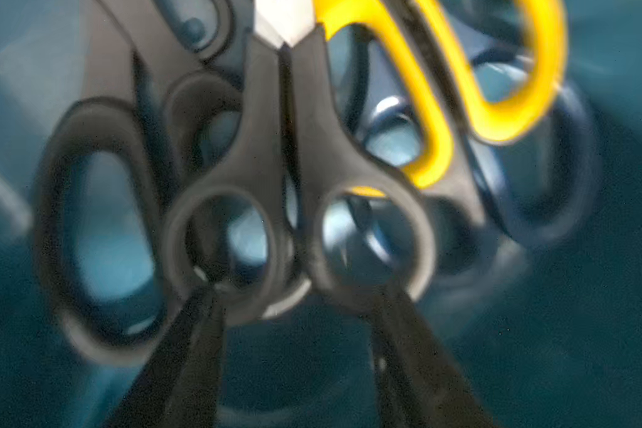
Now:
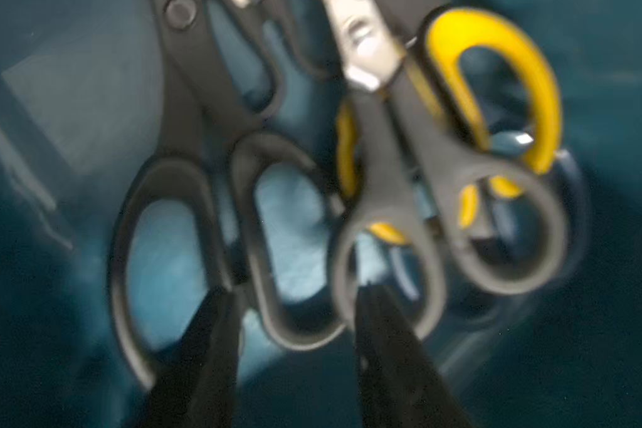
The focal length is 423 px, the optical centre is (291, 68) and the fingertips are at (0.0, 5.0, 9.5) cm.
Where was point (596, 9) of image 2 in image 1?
out of view
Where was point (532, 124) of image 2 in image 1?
[527, 54]
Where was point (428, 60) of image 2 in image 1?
out of view
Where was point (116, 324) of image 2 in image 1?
[42, 285]
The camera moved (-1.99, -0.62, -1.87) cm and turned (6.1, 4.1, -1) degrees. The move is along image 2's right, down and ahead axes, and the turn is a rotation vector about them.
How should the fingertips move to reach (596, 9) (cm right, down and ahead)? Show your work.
Match in image 1: out of view, so can't triangulate
Depth ~ 9.1 cm
Right of the camera = (x - centre x) * depth / focal length = (596 - 291) * 9.1 / 423 = 6.6 cm
Down from the camera = (y - centre y) * depth / focal length = (9 - 68) * 9.1 / 423 = -1.3 cm
From the fingertips = (right, down, depth) - fingertips = (6.6, -1.3, 9.1) - (0.0, 5.0, 9.5) = (6.6, -6.3, -0.4) cm
Between the fingers? no
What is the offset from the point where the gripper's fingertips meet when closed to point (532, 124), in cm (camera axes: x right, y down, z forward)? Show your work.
Match in image 1: (527, 54)
Lens distortion: small
Without the rotation = (527, 54) rotated by (-6.1, -4.1, 1) degrees = (489, 103)
Shift in x = 489 - 532 = -43 px
Pixels from centre = 489 - 291 = 198 px
Depth = (focal length * move right - pixels from centre * move ahead) / shift = (423 * (-1.99) - 198 * (-1.87)) / (-43) = (-841.77 - (-370.26)) / (-43) = -471.51 / (-43) = 11.0 cm
Right of the camera = (x - centre x) * depth / focal length = (532 - 291) * 11.0 / 423 = 6.3 cm
Down from the camera = (y - centre y) * depth / focal length = (124 - 68) * 11.0 / 423 = 1.5 cm
From the fingertips = (right, down, depth) - fingertips = (6.3, 1.5, 11.0) - (0.0, 5.0, 9.5) = (6.3, -3.5, 1.5) cm
Between the fingers? no
